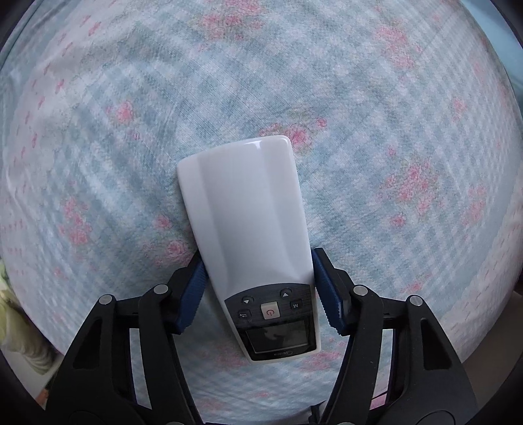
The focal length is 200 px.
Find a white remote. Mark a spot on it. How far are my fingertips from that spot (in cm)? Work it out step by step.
Where the fingertips would meet: pixel (261, 252), depth ≈ 13.1 cm
White remote: pixel (248, 235), depth ≈ 8.3 cm
Ahead = object depth − fingertip depth = 8.3 − 13.1 = -4.8 cm
Right of the fingertips ≈ -0.5 cm
Down from the fingertips ≈ -2.0 cm
Distance = √(ahead² + right² + down²) = √((-4.8)² + (-0.5)² + (-2.0)²) = 5.2 cm
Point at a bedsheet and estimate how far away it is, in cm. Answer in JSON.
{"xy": [392, 98], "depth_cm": 8.3}
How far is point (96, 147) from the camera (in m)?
0.086
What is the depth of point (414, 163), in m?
0.089
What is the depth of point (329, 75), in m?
0.081
